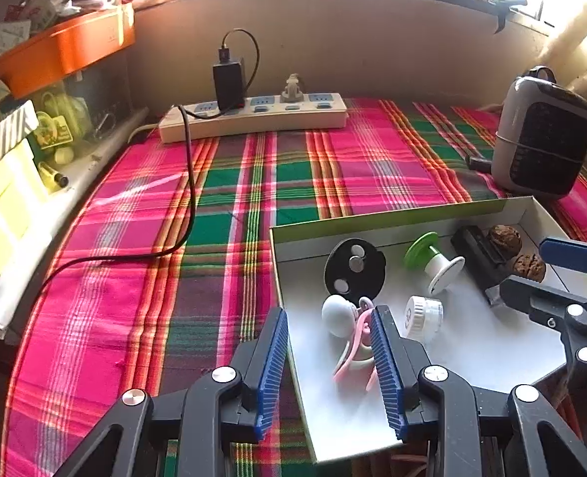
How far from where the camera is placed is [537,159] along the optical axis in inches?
9.36

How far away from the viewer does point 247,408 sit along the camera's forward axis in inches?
2.91

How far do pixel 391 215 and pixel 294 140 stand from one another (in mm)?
198

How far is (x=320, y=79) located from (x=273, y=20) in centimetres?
13.8

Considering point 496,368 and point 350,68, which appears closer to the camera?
point 496,368

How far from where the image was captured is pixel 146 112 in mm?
510

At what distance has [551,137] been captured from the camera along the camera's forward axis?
0.218 meters

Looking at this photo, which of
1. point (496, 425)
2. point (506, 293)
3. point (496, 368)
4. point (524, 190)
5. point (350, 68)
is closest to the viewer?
point (496, 425)

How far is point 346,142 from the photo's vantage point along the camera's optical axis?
352 mm

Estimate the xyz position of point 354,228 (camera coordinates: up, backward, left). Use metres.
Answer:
(0.007, -0.212, -0.042)

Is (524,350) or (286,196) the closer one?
(524,350)

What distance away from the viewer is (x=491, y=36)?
1.278ft

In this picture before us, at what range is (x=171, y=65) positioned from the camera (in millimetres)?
464

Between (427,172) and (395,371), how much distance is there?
278 millimetres

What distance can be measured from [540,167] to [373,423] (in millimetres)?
298

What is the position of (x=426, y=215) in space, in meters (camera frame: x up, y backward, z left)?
(0.017, -0.212, -0.098)

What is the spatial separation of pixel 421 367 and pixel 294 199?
0.709ft

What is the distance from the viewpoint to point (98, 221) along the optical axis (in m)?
0.271

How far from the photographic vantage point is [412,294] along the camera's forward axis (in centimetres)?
19.8

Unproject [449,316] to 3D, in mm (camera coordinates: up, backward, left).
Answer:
(-53, -184, -104)

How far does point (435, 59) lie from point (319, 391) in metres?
0.554

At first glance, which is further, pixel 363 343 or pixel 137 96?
pixel 137 96

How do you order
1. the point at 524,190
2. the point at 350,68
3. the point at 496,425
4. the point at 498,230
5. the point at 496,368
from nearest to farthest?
the point at 496,425, the point at 496,368, the point at 498,230, the point at 524,190, the point at 350,68
